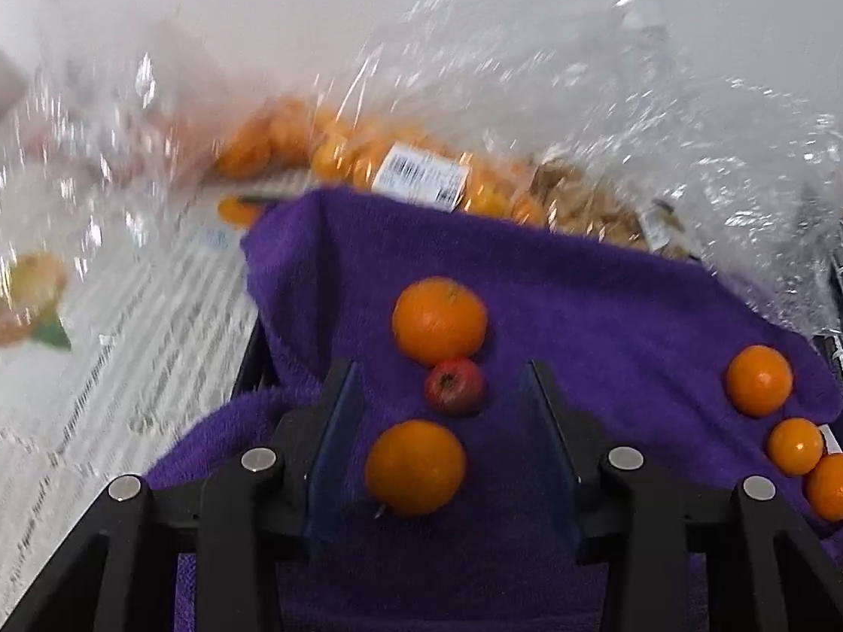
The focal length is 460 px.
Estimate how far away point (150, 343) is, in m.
0.172
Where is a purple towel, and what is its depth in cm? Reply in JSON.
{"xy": [599, 332], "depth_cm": 25.2}
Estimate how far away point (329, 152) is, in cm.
31.3
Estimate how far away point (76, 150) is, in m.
0.189
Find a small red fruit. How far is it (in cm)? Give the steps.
Pixel: (454, 387)
Edge pixels: (424, 387), (486, 387)
Apparent size = 486 - 424 = 62 px
Real size ~ 2.5 cm
Depth = focal length * real size / apparent size = 460 * 2.5 / 62 = 18.5 cm
